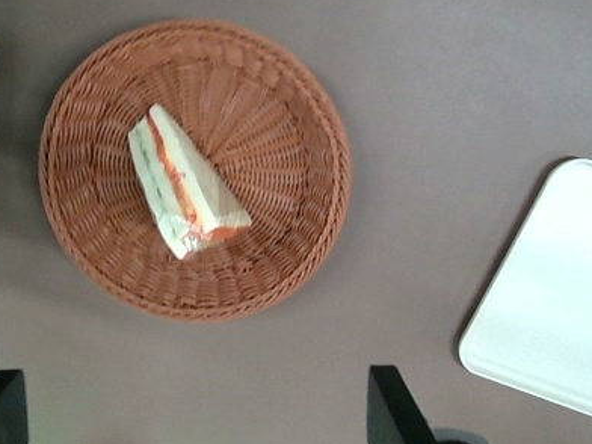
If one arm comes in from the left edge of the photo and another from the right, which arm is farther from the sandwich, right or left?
right
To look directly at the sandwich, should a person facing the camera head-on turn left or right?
right
